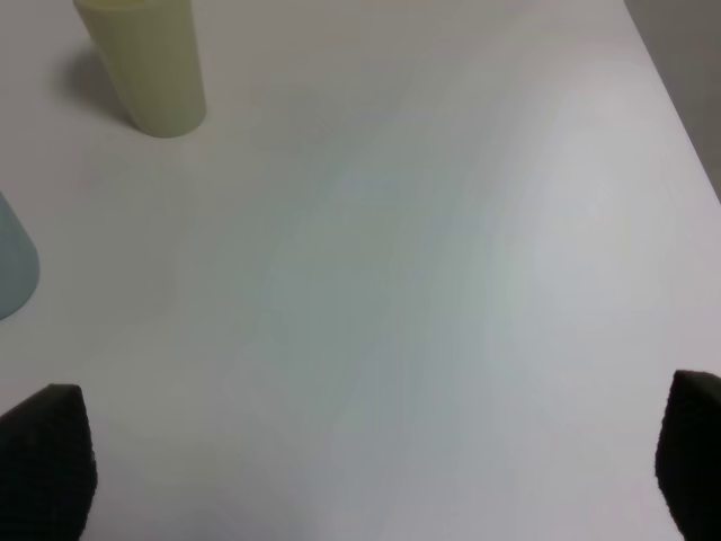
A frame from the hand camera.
Q1. Which is nearer to the camera, would you say: the surface at <513, 480> or the surface at <414, 222>? Reply in plain English.
A1. Measured from the camera, the closer of the surface at <513, 480> and the surface at <414, 222> is the surface at <513, 480>.

Q2. Work out how far the surface at <551, 107> is from the camera's viewpoint. Reply in plain English.
A2. The z-distance from the camera to the surface at <551, 107> is 541 millimetres.

Q3. How far is the surface at <205, 441> from me, looking through this camera? Reply in plain English.
A3. The distance from the camera to the surface at <205, 441> is 357 millimetres.

Q4. Report the point-to-point distance between the surface at <513, 480> and the surface at <615, 438>. Reply in plain English.
A4. A straight line from the surface at <513, 480> to the surface at <615, 438> would be 64 millimetres long.

Q5. What depth does the camera see the surface at <100, 408> at? Reply in plain English.
A5. The camera sees the surface at <100, 408> at a depth of 364 millimetres.

Q6. Where along the depth axis is the surface at <615, 438>, counting from the camera? Reply in plain English.
A6. The depth of the surface at <615, 438> is 373 millimetres.

Q7. Can you measure the surface at <205, 441> to the surface at <100, 408>? Reply in plain English.
A7. The real-world distance between the surface at <205, 441> and the surface at <100, 408> is approximately 59 millimetres.

